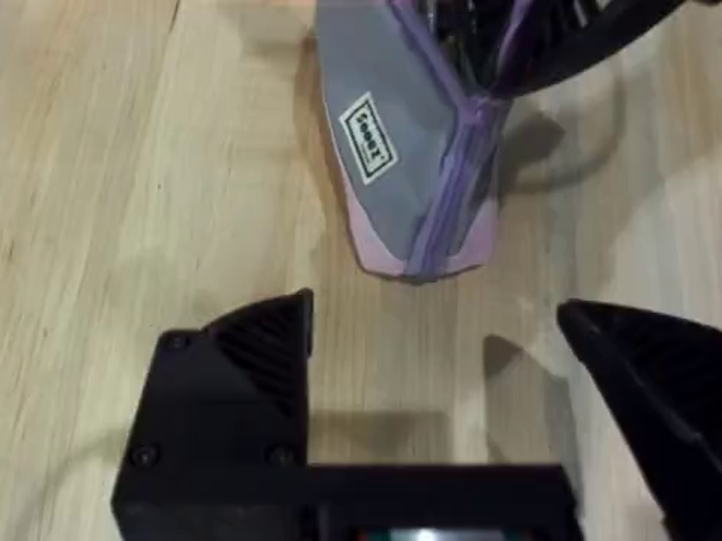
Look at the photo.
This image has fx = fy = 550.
the bag near column 417, row 166 depth (from camera) ... 24.1 cm
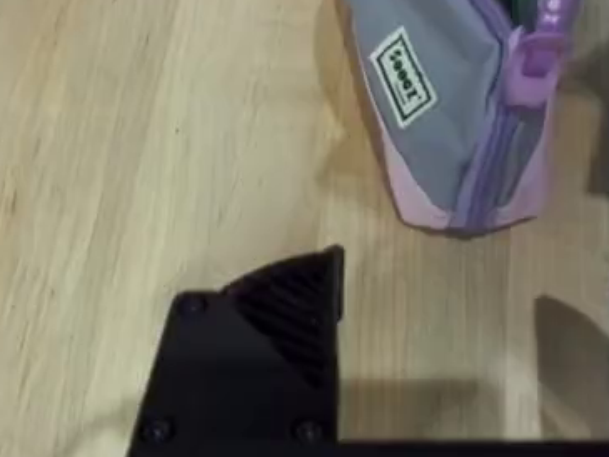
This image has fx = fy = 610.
the small white label near column 399, row 74 depth (from camera) ... 25.7 cm
